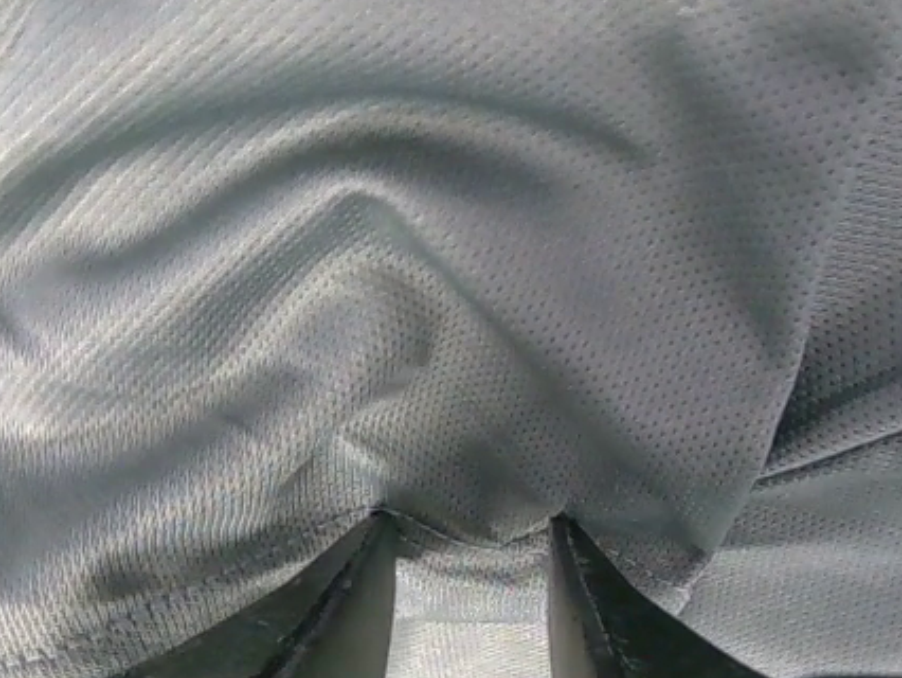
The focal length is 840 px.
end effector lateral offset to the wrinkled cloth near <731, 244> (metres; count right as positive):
0.038
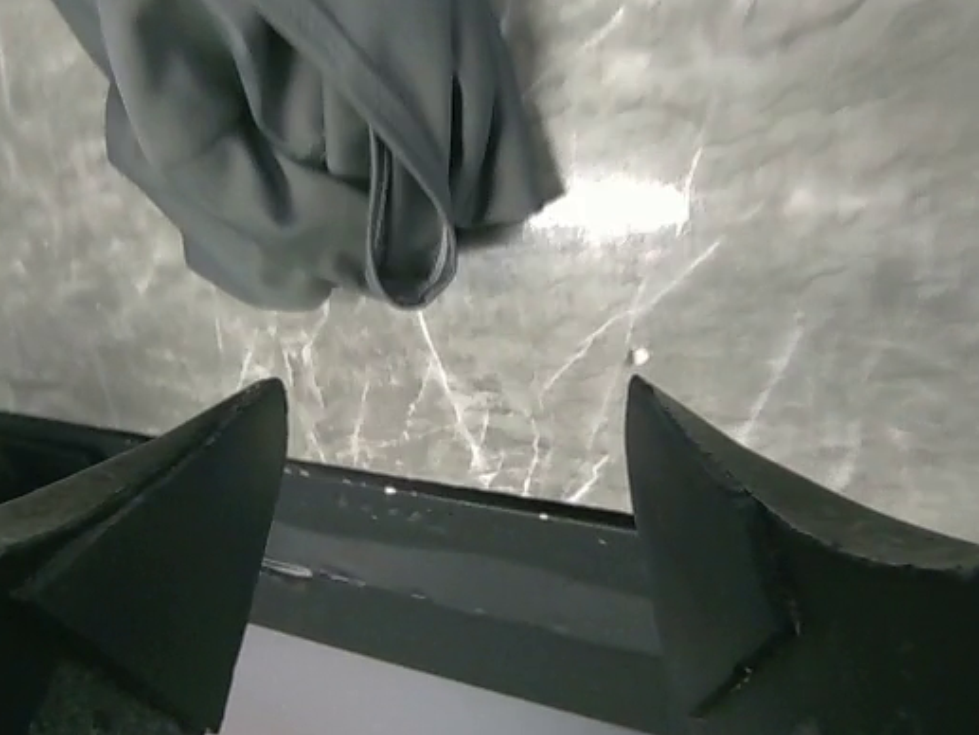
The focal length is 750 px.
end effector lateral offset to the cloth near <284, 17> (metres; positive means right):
-0.052
